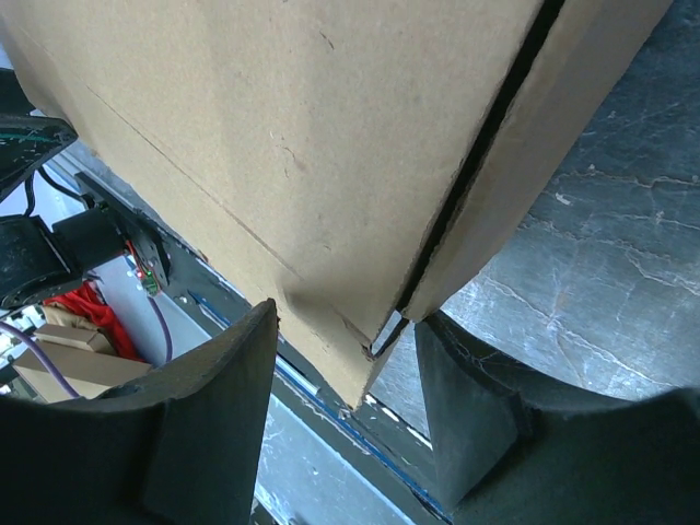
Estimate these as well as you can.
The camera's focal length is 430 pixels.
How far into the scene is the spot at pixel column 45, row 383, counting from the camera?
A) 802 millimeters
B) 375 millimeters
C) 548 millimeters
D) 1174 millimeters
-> A
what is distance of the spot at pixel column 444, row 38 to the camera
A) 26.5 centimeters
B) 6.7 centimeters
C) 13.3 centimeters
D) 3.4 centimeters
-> B
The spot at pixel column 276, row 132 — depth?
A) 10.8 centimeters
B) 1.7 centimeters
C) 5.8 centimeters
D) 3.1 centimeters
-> A
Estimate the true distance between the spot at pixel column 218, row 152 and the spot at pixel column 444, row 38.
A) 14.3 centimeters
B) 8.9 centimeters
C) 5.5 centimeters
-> B
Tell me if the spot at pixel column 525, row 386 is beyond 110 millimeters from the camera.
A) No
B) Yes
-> A
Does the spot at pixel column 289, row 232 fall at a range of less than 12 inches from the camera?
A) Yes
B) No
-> A
